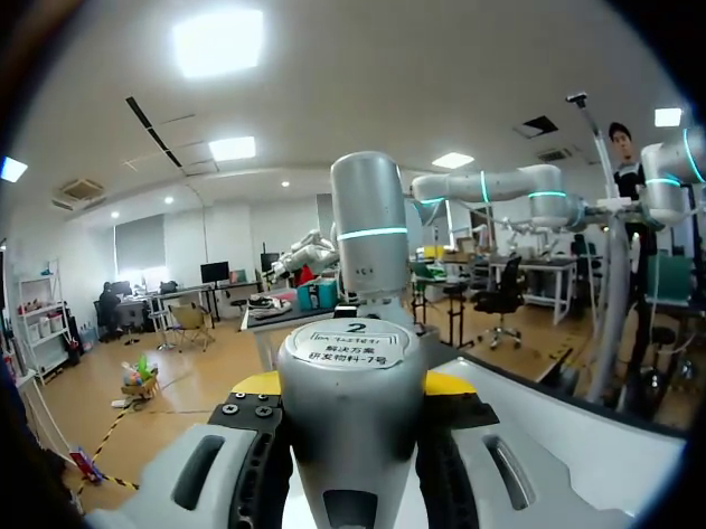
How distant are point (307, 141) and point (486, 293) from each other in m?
2.862

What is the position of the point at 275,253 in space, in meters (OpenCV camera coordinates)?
(-1.492, -0.221, 4.416)

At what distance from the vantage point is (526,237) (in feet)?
10.722

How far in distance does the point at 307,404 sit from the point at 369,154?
0.966 feet

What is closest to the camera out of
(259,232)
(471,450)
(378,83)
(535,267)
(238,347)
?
(471,450)

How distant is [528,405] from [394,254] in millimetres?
433

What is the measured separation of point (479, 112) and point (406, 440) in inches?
123.16

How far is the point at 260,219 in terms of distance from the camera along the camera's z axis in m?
4.555

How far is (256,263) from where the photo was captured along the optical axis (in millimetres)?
4557

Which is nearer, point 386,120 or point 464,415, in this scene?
point 464,415

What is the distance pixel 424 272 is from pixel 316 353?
2.518m

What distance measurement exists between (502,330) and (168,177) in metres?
5.001

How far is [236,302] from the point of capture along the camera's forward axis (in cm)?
397.6

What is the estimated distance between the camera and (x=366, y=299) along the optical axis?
0.312 metres

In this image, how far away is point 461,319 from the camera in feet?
6.929

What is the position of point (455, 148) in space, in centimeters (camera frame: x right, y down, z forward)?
(163.3, -188.1, 321.3)

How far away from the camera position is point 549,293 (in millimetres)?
2597

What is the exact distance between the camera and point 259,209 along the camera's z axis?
4543 millimetres

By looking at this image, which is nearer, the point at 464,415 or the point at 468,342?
the point at 464,415

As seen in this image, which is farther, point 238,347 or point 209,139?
point 238,347

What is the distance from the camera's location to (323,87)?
1742 millimetres

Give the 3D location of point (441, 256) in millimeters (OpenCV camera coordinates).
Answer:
(1746, -162, 4464)

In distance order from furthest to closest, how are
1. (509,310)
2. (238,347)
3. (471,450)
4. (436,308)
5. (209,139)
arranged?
(436,308)
(238,347)
(209,139)
(509,310)
(471,450)
